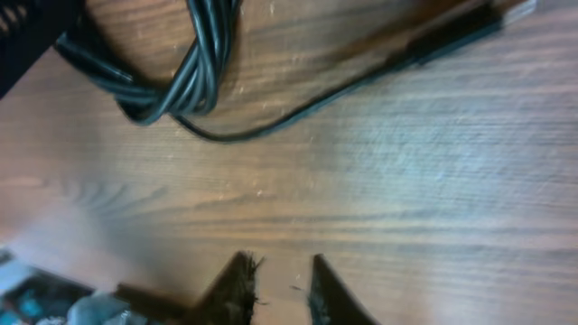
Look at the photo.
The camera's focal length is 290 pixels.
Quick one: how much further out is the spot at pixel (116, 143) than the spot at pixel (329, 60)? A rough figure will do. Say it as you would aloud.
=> Nine centimetres
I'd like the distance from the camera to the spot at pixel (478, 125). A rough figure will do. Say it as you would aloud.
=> Eleven centimetres
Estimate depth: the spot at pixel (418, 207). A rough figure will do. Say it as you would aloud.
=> Fourteen centimetres
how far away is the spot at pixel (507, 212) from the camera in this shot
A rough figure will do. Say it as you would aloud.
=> Twelve centimetres
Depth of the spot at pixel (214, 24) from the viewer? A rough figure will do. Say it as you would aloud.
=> Eleven centimetres
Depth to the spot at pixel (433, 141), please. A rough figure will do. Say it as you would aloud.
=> Twelve centimetres
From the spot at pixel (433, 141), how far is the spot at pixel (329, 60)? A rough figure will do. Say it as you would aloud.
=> Five centimetres
